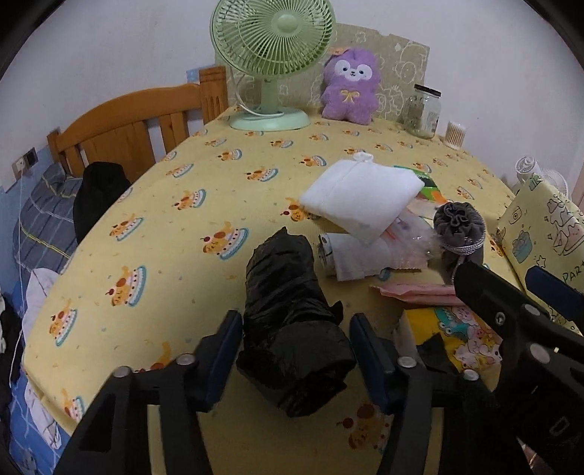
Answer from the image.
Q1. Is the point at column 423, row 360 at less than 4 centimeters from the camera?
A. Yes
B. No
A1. B

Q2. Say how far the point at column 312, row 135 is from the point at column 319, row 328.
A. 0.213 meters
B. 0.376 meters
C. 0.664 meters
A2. B

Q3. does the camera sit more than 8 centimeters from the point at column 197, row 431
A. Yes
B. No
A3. B

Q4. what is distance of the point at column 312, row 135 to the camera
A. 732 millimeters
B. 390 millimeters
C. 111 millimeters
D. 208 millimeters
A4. B

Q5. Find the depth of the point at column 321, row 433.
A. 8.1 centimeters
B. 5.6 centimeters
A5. A

